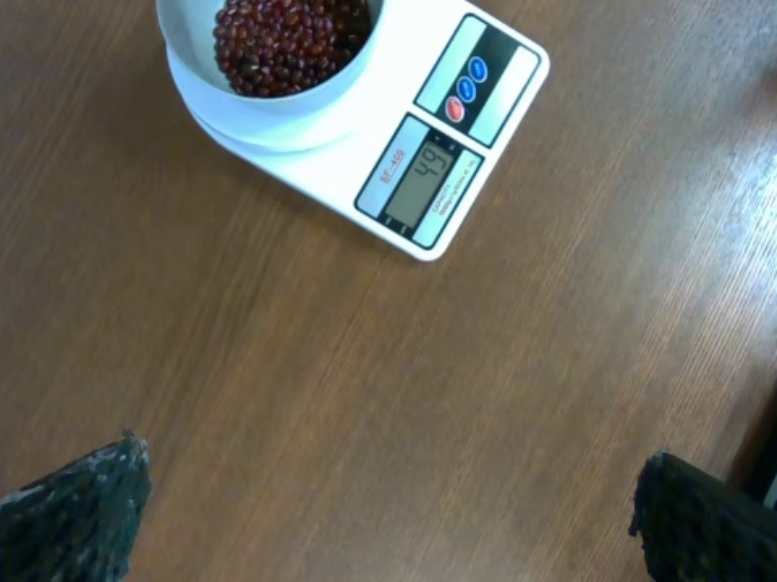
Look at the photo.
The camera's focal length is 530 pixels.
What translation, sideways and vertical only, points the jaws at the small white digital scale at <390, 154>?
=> Just 0.6cm to the left and 0.7cm up.
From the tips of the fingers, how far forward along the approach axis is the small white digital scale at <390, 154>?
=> About 25.4cm along the axis.
